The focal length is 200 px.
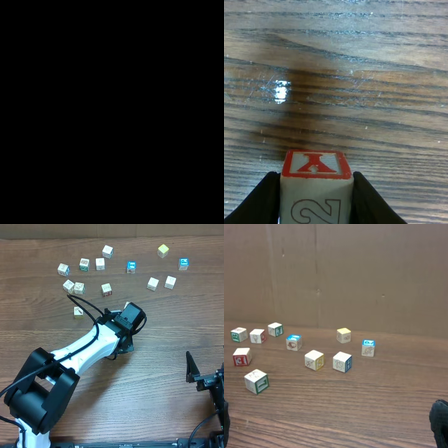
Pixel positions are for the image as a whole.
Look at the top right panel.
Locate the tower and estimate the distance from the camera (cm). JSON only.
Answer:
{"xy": [315, 208], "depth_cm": 7.7}

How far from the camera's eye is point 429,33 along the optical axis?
0.105 meters

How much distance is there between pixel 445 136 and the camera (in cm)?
11.8

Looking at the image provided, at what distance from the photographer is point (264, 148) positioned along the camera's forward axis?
0.105 metres

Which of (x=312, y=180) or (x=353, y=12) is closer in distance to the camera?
(x=312, y=180)

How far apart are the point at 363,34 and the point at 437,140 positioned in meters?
0.070

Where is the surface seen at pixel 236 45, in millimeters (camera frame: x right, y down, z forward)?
(-49, -33, 93)

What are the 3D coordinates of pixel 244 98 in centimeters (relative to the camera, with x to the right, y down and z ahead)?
(-4.7, -0.7, 9.8)

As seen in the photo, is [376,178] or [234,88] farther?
[376,178]

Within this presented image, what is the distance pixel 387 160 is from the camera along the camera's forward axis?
11.6 cm

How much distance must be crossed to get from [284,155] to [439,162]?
0.086 m

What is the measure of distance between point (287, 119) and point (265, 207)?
4.7 centimetres

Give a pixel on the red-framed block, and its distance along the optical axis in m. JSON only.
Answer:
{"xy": [315, 164], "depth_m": 0.087}

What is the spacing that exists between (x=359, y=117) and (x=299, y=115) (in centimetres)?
3.2

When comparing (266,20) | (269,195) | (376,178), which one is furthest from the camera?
(376,178)

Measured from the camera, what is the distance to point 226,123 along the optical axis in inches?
3.92

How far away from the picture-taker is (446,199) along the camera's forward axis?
0.414 ft

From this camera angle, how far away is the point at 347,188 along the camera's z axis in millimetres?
79

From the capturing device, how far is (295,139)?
106 millimetres
